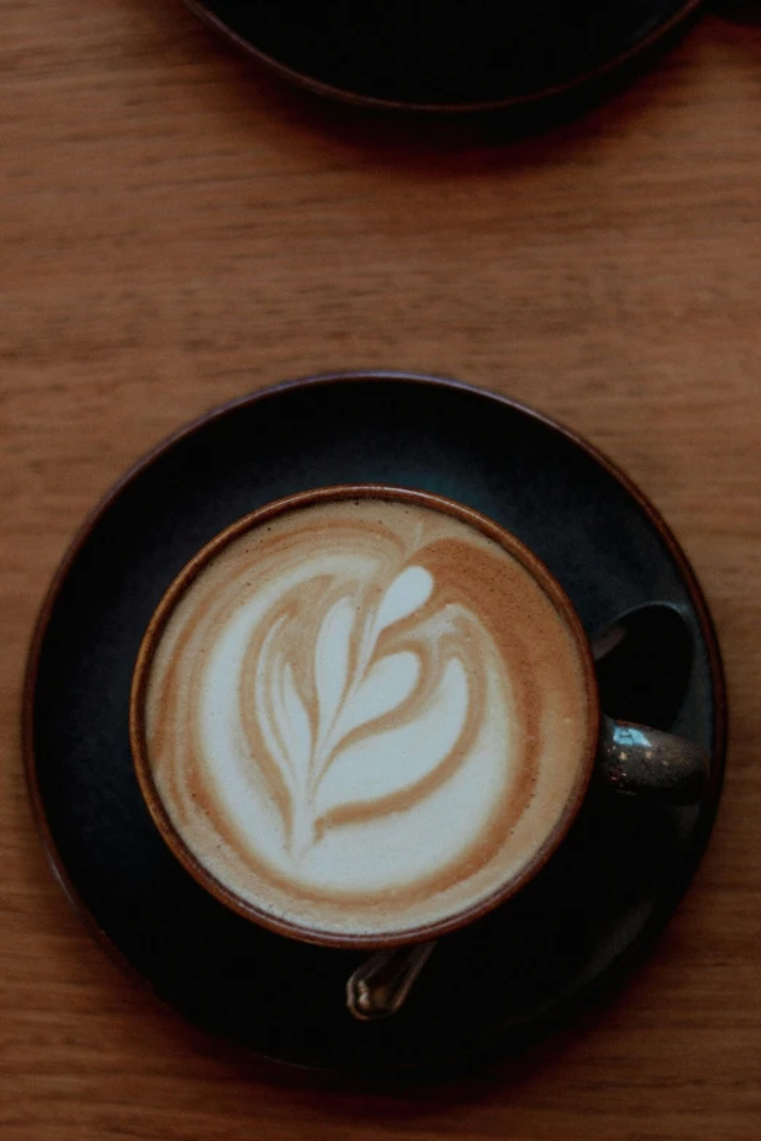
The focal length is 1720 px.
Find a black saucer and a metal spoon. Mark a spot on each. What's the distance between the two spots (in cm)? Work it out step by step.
Black saucer: pixel (247, 956), depth ≈ 37.0 cm
Metal spoon: pixel (617, 695), depth ≈ 37.1 cm
Offset in the image plane ≈ 9.8 cm
Depth offset = 37.1 - 37.0 = 0.1 cm
Distance = √(offset in the image plane² + depth offset²) = √(9.8² + 0.1²) = 9.8 cm
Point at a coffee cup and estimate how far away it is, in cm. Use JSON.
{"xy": [375, 717], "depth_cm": 35.0}
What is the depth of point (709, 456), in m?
0.388
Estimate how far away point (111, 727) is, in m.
0.377
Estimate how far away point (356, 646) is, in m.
0.353
